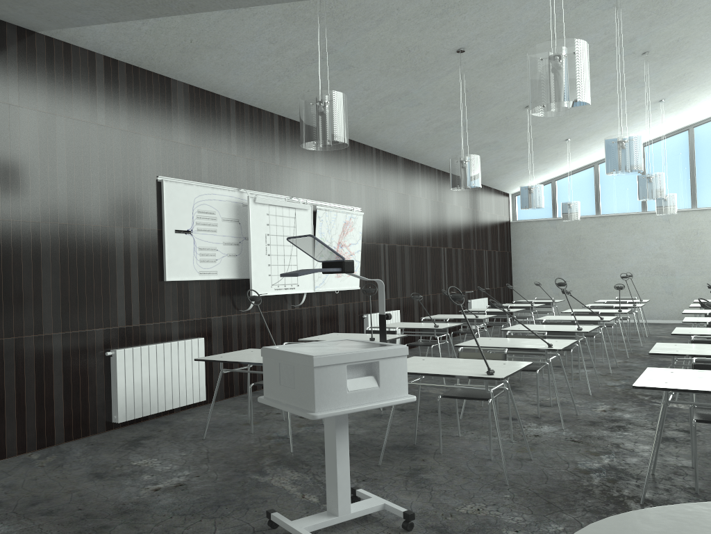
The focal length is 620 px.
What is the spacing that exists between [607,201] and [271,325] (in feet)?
34.7

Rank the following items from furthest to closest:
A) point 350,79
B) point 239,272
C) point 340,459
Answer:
point 350,79 → point 239,272 → point 340,459

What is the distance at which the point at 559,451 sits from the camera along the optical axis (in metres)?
4.36

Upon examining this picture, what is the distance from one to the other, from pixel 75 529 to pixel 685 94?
1214cm

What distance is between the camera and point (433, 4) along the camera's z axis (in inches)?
241

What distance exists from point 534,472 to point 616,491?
0.52 m

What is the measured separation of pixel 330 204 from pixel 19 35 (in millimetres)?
4404

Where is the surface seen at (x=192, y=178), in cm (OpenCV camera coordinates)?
(-164, -89, 622)

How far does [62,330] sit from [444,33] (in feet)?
15.9

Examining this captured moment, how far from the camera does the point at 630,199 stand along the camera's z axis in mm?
14526

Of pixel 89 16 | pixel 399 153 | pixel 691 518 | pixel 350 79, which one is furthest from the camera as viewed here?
pixel 399 153

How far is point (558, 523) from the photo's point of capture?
3.15 metres

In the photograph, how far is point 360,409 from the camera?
2873mm

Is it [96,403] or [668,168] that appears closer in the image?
[96,403]

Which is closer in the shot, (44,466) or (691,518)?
(691,518)

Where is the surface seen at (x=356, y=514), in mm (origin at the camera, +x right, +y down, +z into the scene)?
(5, 1264, 3152)

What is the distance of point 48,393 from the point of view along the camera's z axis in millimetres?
4813

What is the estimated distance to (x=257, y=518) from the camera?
10.9 feet

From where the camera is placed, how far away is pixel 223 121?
6661 millimetres

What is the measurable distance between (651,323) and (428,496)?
12066 mm

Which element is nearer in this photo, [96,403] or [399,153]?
[96,403]

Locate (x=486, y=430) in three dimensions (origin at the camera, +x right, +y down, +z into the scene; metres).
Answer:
(1.06, 1.32, 4.98)

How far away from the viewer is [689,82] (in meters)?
10.8
